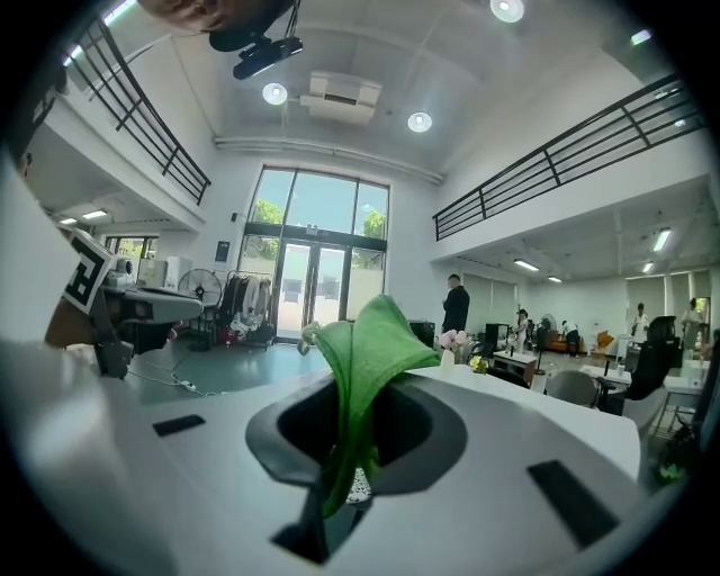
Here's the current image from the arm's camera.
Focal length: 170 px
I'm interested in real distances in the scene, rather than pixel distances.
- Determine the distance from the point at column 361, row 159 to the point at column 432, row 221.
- 228.1 centimetres
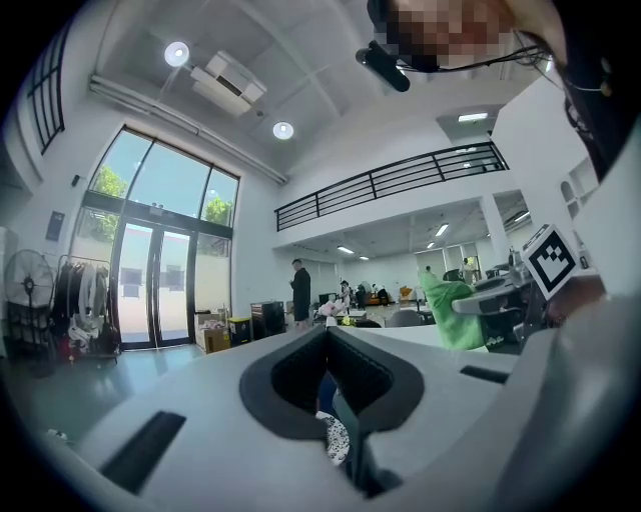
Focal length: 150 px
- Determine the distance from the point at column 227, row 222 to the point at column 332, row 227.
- 252.8 centimetres
